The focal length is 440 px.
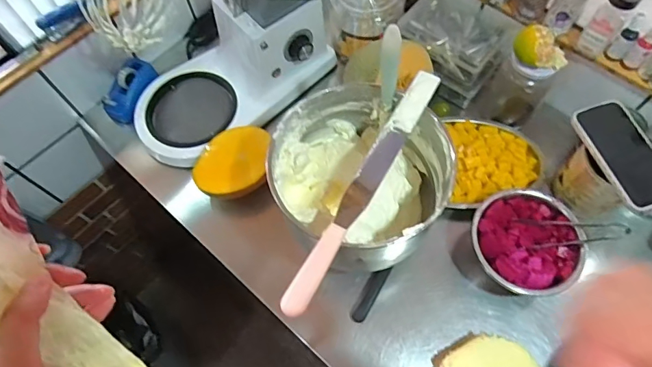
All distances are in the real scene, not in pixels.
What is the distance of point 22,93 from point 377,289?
71.8cm

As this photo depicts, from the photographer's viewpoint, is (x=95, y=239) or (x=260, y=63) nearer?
(x=260, y=63)

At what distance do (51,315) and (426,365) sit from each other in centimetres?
50.5

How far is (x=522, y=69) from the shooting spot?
667mm

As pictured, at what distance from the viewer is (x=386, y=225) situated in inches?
23.66

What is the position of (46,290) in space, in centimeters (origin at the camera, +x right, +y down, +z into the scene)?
(-16.2, 6.2, 25.5)

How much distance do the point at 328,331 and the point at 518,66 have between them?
1.615ft

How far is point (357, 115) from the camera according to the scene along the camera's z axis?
25.58 inches

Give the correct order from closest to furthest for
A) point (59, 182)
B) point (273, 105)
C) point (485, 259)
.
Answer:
point (485, 259), point (273, 105), point (59, 182)

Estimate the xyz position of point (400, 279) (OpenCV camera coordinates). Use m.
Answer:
(0.115, 0.148, 0.679)

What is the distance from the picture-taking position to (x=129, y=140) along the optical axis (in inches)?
35.00

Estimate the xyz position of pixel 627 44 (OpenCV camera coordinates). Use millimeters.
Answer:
(448, -206, 655)

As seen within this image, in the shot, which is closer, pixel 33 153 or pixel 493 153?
pixel 493 153

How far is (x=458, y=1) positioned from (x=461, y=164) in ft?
0.998

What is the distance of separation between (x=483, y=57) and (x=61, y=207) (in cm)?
89.6

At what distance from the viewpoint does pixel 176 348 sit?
135.3cm

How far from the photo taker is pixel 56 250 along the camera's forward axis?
3.140 feet

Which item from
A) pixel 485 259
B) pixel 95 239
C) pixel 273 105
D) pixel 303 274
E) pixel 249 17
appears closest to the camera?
pixel 303 274

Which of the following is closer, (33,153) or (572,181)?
(572,181)

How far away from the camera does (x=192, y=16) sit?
0.907m

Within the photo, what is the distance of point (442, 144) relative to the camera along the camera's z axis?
1.828 feet

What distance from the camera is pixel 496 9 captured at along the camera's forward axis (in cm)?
76.3

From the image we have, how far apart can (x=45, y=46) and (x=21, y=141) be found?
0.649ft
